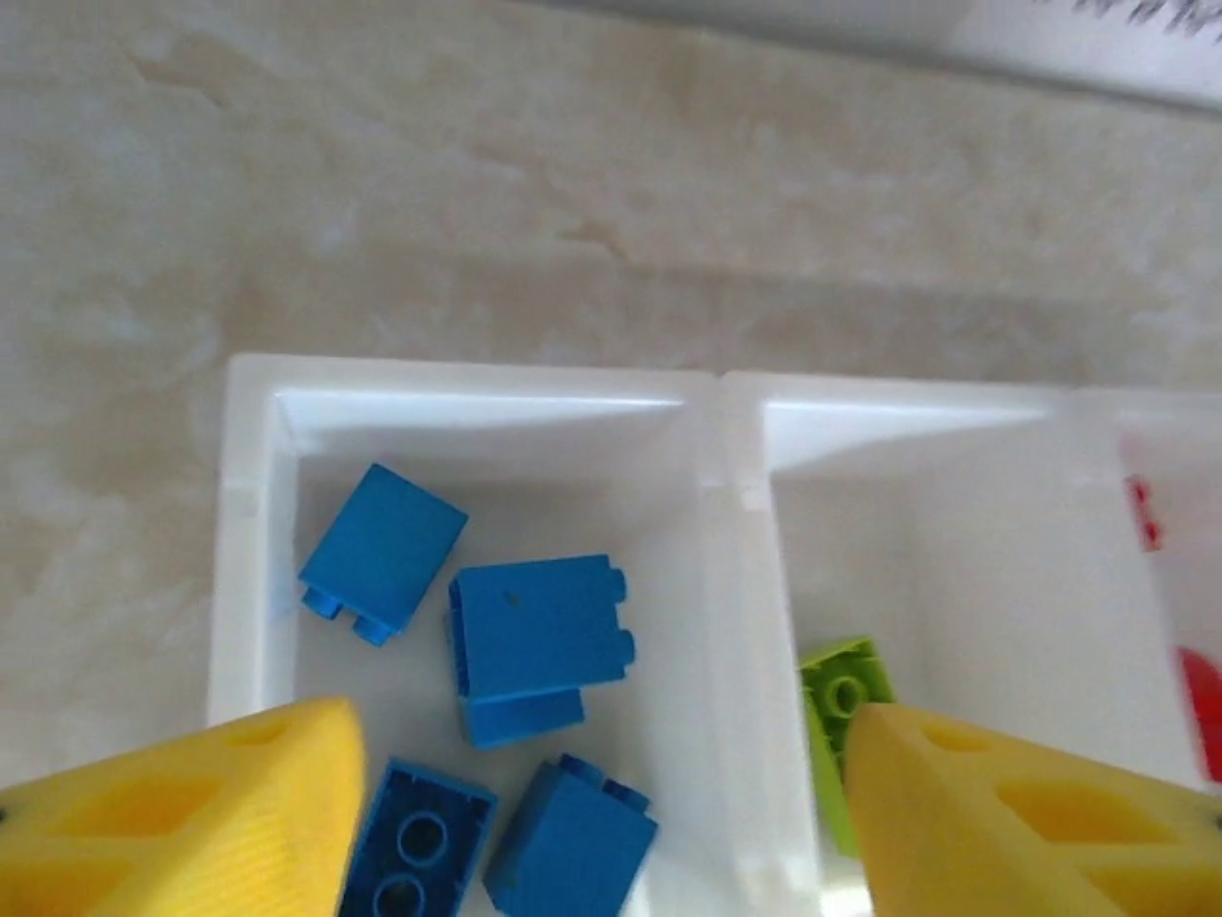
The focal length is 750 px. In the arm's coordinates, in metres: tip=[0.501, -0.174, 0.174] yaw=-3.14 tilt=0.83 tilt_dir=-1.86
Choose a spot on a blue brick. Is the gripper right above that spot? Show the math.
Blue brick: pixel (537, 621)
Going straight down, the gripper lands at: (469, 727)
Error right in the image ~ 0.011 m
Error up in the image ~ 0.025 m
Image right, in the arm's axes = (cos(yaw), sin(yaw)) = (cos(-3.14), sin(-3.14)) = (-1.000, -0.002)
Image up, in the arm's axes = (-sin(yaw), cos(yaw)) = (0.002, -1.000)
Move = error right * image right + error up * image up = 0.011 * (-1.000, -0.002) + 0.025 * (0.002, -1.000) = (-0.011, -0.025) m
Goal = tip + move = (0.501, -0.174) + (-0.011, -0.025) = (0.490, -0.199) m
Distance to move = sqrt((-0.011)**2 + (-0.025)**2) = 0.027 m
Lined up (within 0.02 m)? 0.027 >= 0.02, so no
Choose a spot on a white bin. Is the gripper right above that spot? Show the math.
White bin: pixel (999, 612)
Going straight down, the gripper lands at: (469, 727)
Error right in the image ~ 0.171 m
Error up in the image ~ 0.037 m
Image right, in the arm's axes = (cos(yaw), sin(yaw)) = (cos(-3.14), sin(-3.14)) = (-1.000, -0.002)
Image up, in the arm's axes = (-sin(yaw), cos(yaw)) = (0.002, -1.000)
Move = error right * image right + error up * image up = 0.171 * (-1.000, -0.002) + 0.037 * (0.002, -1.000) = (-0.171, -0.037) m
Goal = tip + move = (0.501, -0.174) + (-0.171, -0.037) = (0.330, -0.211) m
Distance to move = sqrt((-0.171)**2 + (-0.037)**2) = 0.175 m
Lined up (within 0.02 m)? 0.175 >= 0.02, so no
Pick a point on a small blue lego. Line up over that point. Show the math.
Small blue lego: pixel (579, 835)
Going straight down, the gripper lands at: (469, 727)
Error right in the image ~ 0.032 m
Error up in the image ~ -0.028 m
Image right, in the arm's axes = (cos(yaw), sin(yaw)) = (cos(-3.14), sin(-3.14)) = (-1.000, -0.002)
Image up, in the arm's axes = (-sin(yaw), cos(yaw)) = (0.002, -1.000)
Move = error right * image right + error up * image up = 0.032 * (-1.000, -0.002) + (-0.028) * (0.002, -1.000) = (-0.032, 0.028) m
Goal = tip + move = (0.501, -0.174) + (-0.032, 0.028) = (0.469, -0.146) m
Distance to move = sqrt((-0.032)**2 + 0.028**2) = 0.043 m
Lined up before moving (within 0.02 m)? 0.043 >= 0.02, so no
